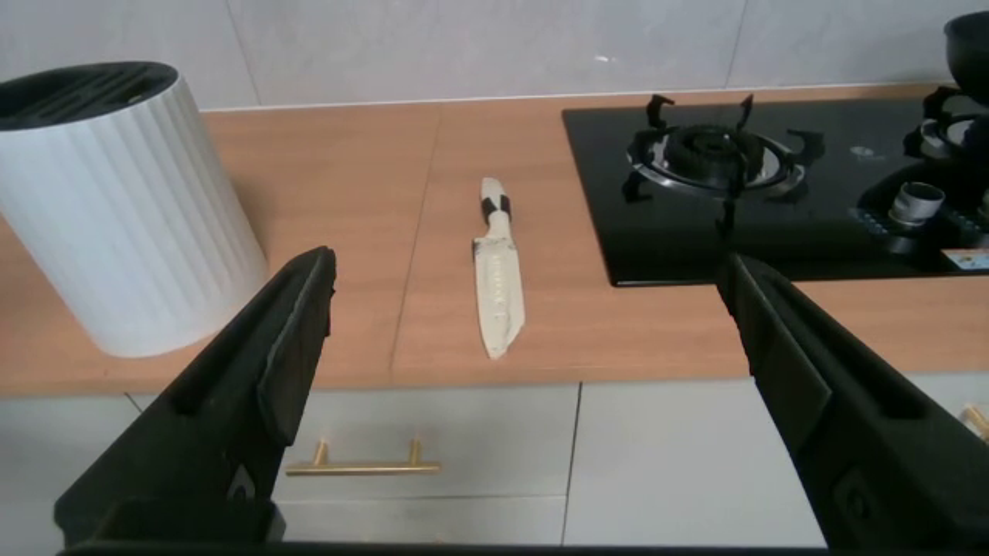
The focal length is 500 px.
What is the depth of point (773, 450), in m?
0.521
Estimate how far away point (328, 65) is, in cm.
81.7
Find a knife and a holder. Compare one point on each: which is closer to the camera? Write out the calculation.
Knife: pixel (498, 286), depth ~ 45.5 cm
Holder: pixel (127, 209), depth ~ 34.1 cm
Compare the depths: 34.1 < 45.5
Answer: holder
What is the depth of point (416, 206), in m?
0.591
